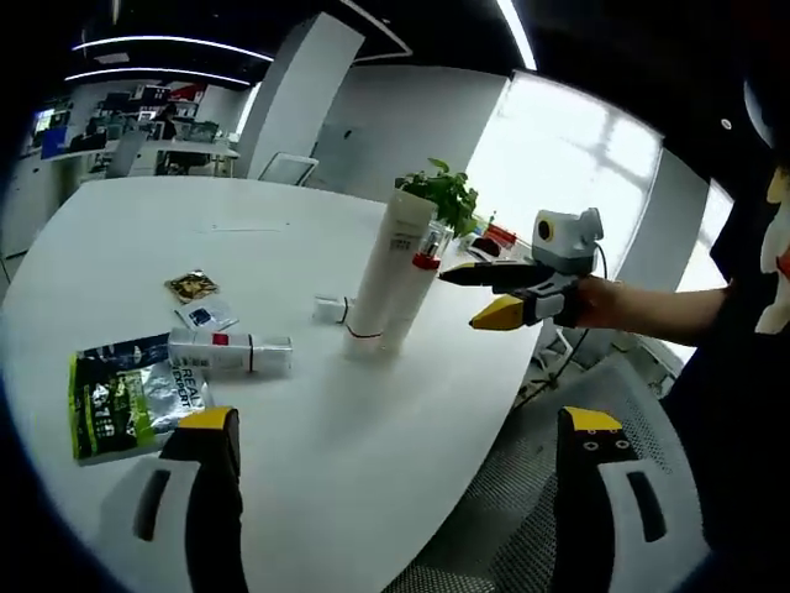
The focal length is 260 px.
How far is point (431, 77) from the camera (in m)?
2.319
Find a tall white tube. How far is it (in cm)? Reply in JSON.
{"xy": [410, 213], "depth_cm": 23.3}
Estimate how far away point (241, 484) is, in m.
0.120
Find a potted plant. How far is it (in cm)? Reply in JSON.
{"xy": [446, 188], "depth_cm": 96.7}
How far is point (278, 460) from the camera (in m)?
0.153
